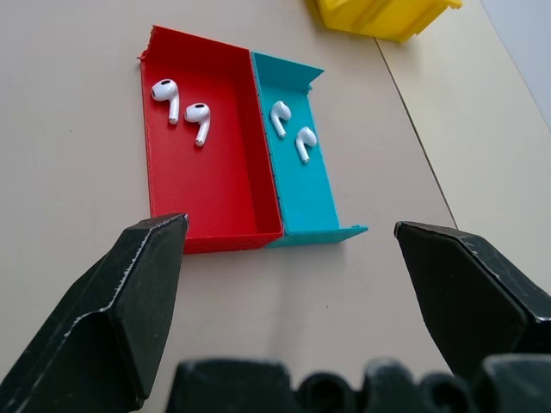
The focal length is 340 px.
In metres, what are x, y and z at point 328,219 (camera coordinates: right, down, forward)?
(0.044, 0.011, 0.266)

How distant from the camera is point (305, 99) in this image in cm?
30.4

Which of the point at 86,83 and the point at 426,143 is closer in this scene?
the point at 86,83

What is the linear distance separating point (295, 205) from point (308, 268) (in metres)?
0.049

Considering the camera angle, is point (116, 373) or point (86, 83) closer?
point (116, 373)

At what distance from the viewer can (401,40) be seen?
1.380 feet

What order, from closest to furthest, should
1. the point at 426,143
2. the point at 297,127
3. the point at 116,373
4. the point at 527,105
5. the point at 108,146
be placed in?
the point at 116,373 → the point at 108,146 → the point at 297,127 → the point at 426,143 → the point at 527,105

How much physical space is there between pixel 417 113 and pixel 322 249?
238 mm

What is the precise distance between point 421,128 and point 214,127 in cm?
25.4

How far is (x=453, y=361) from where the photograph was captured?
0.079 meters

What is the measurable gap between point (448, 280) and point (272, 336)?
6.04 inches

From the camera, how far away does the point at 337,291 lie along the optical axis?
24.5cm

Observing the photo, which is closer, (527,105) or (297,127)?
(297,127)

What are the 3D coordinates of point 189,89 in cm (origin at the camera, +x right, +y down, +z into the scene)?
(-6.0, -8.5, 24.8)

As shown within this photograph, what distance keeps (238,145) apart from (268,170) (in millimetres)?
39

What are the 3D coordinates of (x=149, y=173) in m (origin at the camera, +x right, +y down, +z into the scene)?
(-0.076, -0.020, 0.211)

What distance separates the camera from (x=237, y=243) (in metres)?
0.204

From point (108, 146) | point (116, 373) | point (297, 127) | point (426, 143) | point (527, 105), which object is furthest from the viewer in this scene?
point (527, 105)

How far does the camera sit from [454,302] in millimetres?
76

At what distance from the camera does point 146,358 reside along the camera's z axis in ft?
0.226

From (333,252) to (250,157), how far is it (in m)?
0.094

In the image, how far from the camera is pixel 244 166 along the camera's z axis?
24.7 cm

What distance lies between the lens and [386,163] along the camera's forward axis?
1.084 ft
